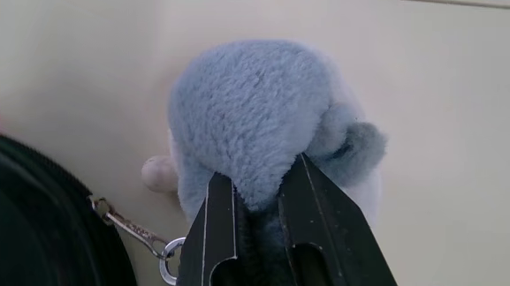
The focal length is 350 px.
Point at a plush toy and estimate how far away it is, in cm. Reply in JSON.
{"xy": [257, 103], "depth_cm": 8.0}
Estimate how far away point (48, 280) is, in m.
0.11
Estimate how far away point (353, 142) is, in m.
0.09
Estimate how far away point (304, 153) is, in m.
0.08
